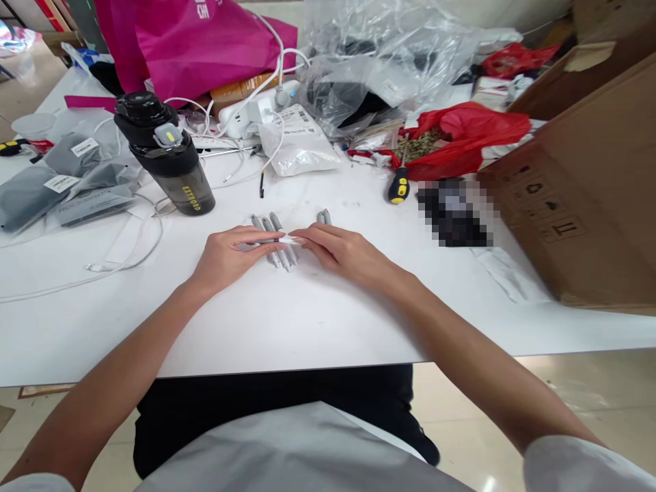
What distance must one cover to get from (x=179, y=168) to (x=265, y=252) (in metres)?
0.199

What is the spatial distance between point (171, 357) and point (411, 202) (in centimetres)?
56.7

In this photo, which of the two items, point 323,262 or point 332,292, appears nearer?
point 323,262

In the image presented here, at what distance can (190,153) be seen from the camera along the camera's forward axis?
0.813 ft

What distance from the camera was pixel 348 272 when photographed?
305 mm

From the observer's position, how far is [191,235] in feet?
1.110

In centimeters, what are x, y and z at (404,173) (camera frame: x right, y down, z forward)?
(14.3, -19.3, 50.8)

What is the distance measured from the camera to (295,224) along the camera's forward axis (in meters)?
0.404

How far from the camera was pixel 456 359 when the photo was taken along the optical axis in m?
0.314

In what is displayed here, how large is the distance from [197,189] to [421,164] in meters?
0.444

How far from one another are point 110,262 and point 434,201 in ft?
2.032

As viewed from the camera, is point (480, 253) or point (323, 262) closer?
point (323, 262)

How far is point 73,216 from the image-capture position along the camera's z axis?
26.8 centimetres

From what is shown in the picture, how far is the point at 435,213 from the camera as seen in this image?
0.503 meters

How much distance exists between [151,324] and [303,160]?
447 mm

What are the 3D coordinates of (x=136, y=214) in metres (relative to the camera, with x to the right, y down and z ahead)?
(-0.357, -0.082, 0.321)

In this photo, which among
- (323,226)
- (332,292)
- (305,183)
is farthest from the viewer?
(305,183)

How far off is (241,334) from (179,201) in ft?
1.013

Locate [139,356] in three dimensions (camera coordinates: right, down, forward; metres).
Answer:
(-0.214, 0.174, 0.194)

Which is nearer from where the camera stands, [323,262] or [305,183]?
[323,262]

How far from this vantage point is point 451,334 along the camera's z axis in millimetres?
317

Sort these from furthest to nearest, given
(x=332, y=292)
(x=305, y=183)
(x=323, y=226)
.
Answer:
(x=305, y=183)
(x=332, y=292)
(x=323, y=226)

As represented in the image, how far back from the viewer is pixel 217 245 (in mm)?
241
